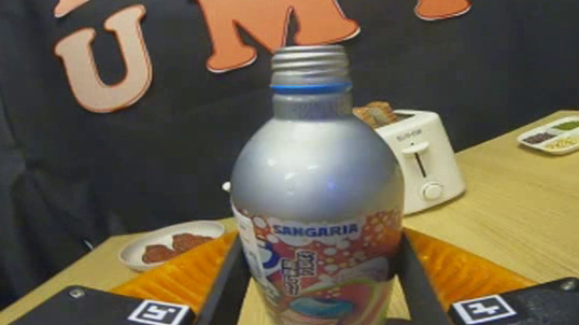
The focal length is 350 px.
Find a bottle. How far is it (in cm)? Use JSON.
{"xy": [318, 170], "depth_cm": 10.4}
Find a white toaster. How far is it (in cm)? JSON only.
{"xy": [418, 141], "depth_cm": 45.4}
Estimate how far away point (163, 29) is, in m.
0.80
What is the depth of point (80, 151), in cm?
81.9
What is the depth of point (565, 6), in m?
0.74
